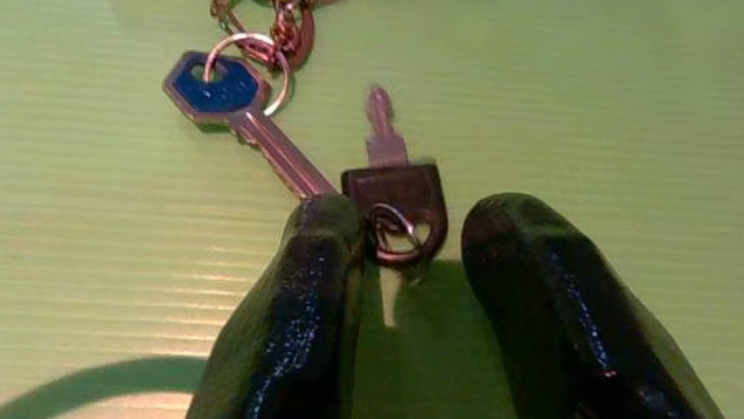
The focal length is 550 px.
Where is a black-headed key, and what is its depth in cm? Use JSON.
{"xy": [398, 195], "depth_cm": 11.2}
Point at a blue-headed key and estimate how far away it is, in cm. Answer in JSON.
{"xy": [231, 100], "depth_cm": 12.1}
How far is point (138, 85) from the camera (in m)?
0.127
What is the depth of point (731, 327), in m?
0.111
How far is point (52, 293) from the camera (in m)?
0.103
